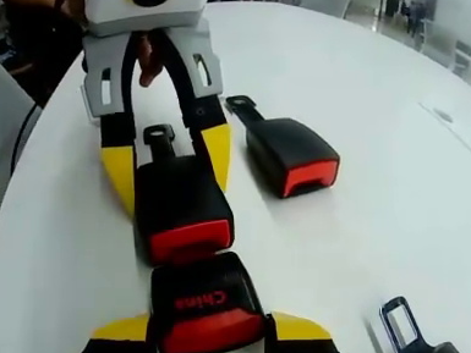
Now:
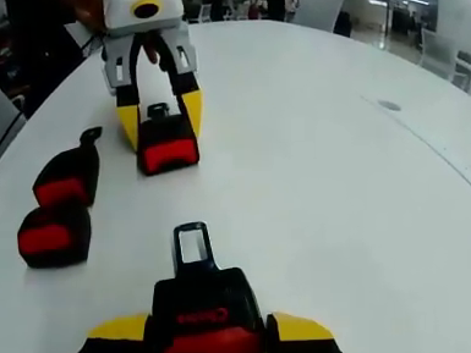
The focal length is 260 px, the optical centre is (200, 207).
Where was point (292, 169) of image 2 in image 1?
[395, 178]
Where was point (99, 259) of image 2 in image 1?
hidden
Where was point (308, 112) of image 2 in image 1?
[377, 111]
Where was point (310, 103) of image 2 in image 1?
[372, 99]
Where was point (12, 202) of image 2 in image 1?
[49, 217]
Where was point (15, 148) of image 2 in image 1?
[29, 137]
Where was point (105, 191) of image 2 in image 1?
hidden
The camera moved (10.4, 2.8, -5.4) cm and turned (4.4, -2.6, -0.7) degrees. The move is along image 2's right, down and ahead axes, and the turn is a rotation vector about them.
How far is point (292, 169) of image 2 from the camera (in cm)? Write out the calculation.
In image 1: (395, 178)
Lens distortion: too large to triangulate
Estimated depth ≈ 24.2 cm
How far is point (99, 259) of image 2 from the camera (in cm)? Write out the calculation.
In image 1: hidden, so can't triangulate
Estimated depth ≈ 18.0 cm
